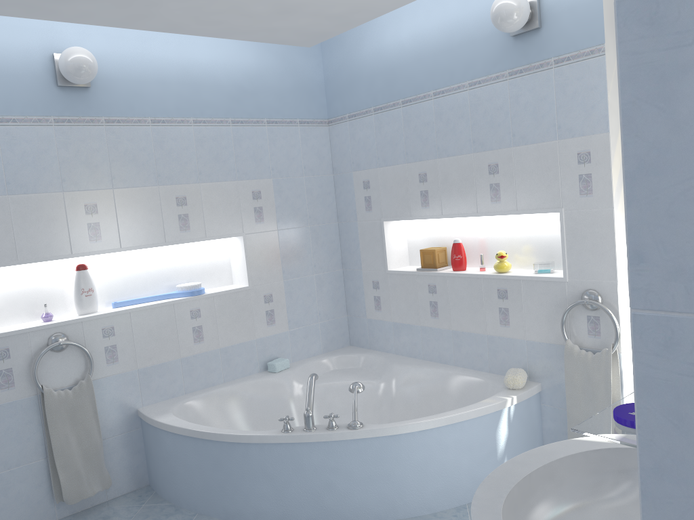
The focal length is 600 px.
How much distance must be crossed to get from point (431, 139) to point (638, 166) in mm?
2883

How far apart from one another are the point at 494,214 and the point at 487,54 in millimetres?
824

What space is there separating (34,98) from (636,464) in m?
3.02

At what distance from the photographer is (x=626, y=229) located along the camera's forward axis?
655 mm

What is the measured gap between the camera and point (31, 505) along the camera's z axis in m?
3.01

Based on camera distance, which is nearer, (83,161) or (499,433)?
(499,433)

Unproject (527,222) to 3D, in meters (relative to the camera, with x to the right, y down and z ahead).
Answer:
(0.98, -0.20, 3.26)

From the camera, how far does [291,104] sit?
3.96 metres

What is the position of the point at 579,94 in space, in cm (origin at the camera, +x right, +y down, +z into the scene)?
(106, -75, 273)

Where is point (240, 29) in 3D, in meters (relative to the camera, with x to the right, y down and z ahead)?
(-0.54, -1.18, 3.06)

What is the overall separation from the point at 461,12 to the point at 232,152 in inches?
60.8

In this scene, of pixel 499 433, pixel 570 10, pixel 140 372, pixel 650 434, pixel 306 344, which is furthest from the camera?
pixel 306 344

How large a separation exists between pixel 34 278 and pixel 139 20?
1445 mm

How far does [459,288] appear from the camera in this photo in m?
3.44

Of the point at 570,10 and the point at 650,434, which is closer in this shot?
the point at 650,434

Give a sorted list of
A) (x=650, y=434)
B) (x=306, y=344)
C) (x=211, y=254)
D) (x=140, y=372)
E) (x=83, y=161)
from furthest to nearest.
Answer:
(x=306, y=344) > (x=211, y=254) > (x=140, y=372) > (x=83, y=161) > (x=650, y=434)

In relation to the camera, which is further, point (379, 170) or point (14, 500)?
point (379, 170)

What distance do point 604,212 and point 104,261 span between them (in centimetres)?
264

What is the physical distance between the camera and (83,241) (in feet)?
10.3

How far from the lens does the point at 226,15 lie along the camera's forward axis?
2820mm

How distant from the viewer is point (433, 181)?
11.4 feet

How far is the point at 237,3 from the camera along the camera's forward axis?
8.76 feet

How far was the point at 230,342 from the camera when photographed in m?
3.69
